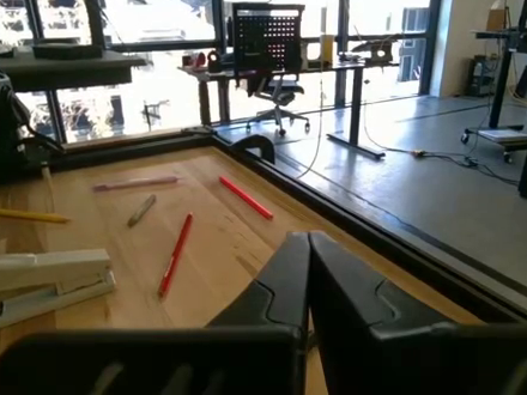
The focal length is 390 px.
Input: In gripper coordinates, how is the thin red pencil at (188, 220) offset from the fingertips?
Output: left by 4.8in, down by 6.7in, forward by 14.1in
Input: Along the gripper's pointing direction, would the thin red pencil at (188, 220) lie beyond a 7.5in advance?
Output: yes
